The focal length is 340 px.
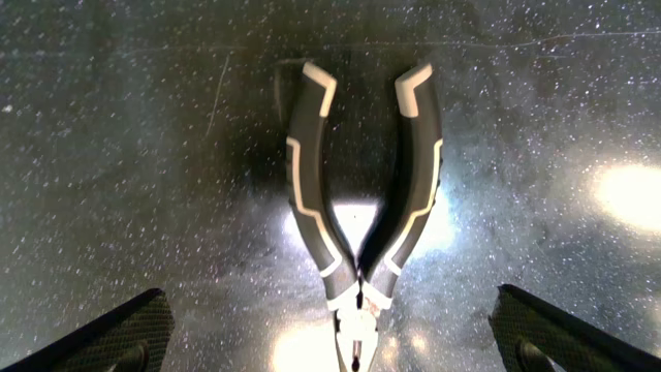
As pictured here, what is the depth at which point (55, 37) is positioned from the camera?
117mm

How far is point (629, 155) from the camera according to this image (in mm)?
137

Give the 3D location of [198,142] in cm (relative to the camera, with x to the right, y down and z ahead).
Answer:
(-4.8, -1.7, 13.0)

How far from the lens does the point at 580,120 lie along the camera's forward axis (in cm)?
13.2

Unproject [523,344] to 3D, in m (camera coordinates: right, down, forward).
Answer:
(0.047, 0.037, 0.078)

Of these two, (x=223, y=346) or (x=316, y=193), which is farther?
(x=223, y=346)

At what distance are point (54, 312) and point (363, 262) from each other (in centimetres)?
14.2

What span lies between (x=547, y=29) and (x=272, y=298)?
0.154 metres

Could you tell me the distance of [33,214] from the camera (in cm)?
13.7

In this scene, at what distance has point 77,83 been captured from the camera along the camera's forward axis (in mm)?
121

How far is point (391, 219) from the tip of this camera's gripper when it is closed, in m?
0.049

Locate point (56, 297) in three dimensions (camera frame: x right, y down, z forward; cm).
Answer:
(-12.0, 4.9, 14.9)

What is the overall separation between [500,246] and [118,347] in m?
0.146

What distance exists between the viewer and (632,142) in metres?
0.136

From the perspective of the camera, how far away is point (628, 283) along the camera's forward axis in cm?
15.7

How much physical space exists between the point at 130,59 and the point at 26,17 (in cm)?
3.5

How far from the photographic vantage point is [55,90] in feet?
0.401

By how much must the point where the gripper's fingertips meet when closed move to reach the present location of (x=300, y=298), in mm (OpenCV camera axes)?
(-11, 15, 56)

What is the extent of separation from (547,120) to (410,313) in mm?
102

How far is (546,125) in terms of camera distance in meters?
0.132

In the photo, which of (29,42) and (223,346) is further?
(223,346)

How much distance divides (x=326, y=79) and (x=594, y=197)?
0.127 meters

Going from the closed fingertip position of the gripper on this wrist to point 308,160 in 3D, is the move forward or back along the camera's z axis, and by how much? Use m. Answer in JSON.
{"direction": "forward", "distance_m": 0.021}

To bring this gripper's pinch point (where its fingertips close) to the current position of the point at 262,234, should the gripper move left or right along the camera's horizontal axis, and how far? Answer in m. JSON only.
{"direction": "left", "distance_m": 0.026}

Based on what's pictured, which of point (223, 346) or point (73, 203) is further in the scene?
point (223, 346)
